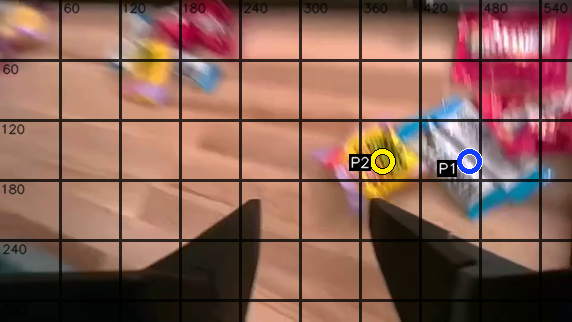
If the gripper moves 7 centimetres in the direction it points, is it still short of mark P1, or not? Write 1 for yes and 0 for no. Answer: 1
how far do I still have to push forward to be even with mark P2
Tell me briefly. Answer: Approximately 13.7 centimetres.
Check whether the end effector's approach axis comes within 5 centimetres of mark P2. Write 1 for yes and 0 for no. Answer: 0
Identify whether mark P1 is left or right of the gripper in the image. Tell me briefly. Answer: Right, as far as I can tell.
